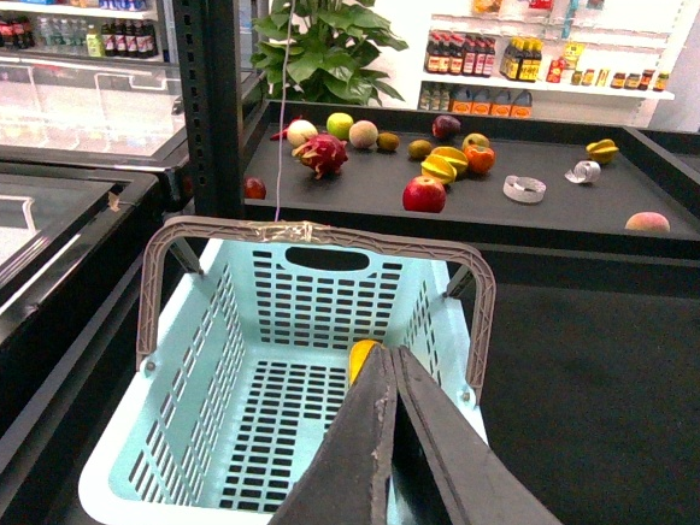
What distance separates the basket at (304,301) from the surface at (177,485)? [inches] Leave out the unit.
11.6
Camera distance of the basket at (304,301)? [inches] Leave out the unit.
26.2
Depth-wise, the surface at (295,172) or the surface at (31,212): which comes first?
surface at (31,212)
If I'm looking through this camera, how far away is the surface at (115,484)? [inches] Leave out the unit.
13.0
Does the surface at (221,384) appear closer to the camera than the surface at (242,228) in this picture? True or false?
false
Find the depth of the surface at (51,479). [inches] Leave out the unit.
18.7
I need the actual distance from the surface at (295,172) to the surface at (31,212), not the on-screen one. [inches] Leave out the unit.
25.1
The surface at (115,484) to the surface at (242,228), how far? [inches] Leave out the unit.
8.2
